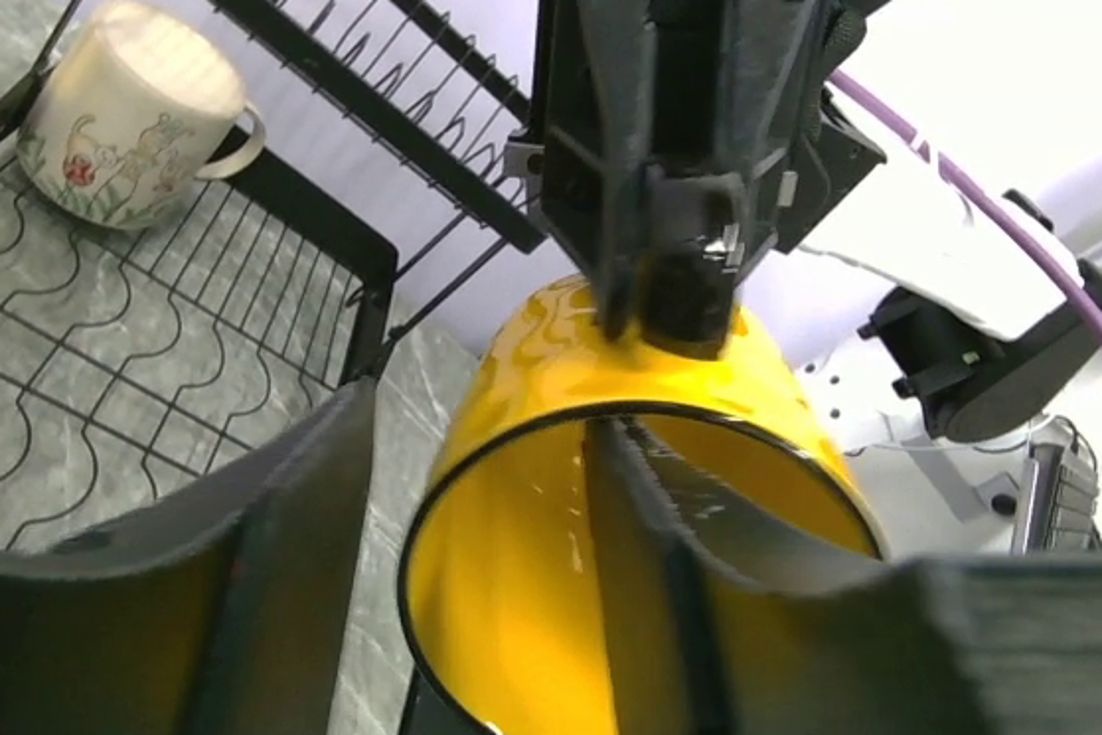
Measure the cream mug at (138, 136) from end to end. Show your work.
Physical span ≈ 14.3 cm
Edge pixels: (83, 220), (205, 37)
Span in the image = √((205 - 83)² + (220 - 37)²) = 220 px
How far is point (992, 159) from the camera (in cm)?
71.9
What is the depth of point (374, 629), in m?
0.501
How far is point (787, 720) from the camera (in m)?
0.050
